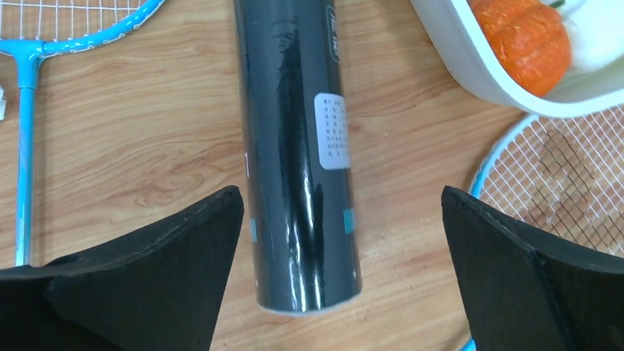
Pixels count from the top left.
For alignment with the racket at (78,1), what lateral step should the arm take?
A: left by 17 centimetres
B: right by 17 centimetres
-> A: left by 17 centimetres
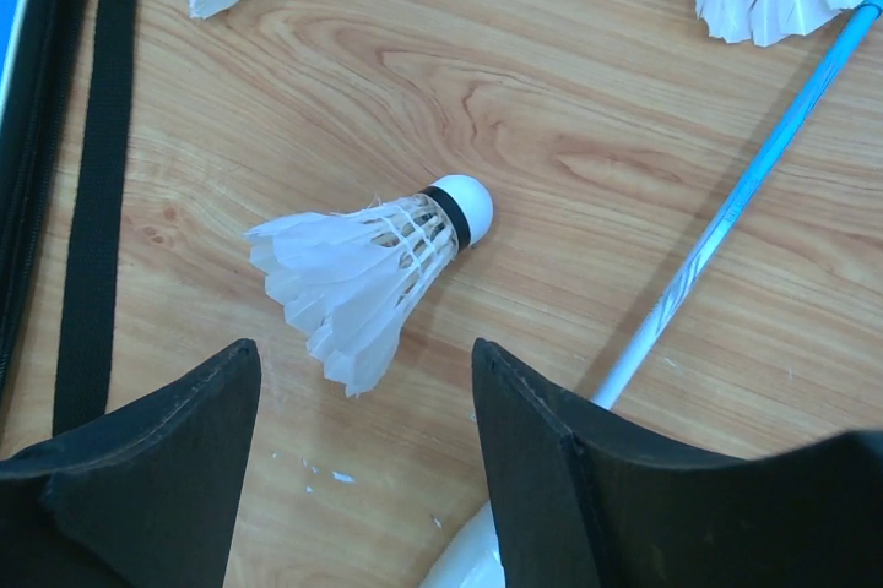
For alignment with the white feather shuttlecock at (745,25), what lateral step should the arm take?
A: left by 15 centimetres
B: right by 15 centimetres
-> B: right by 15 centimetres
